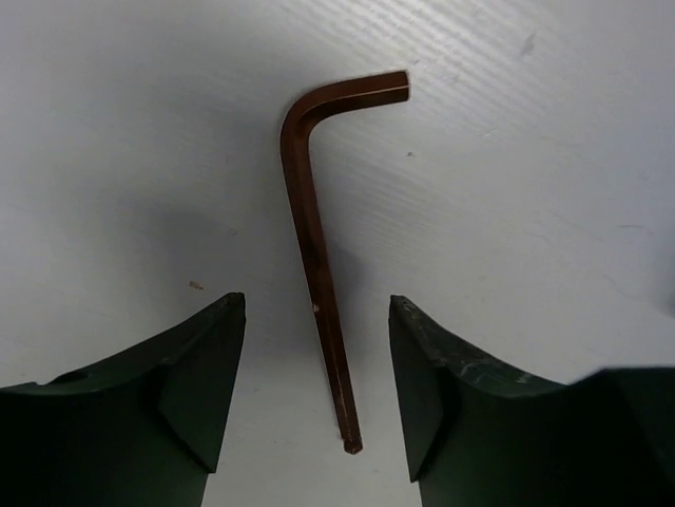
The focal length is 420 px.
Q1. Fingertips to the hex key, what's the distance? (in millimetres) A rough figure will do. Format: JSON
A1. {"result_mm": 72}

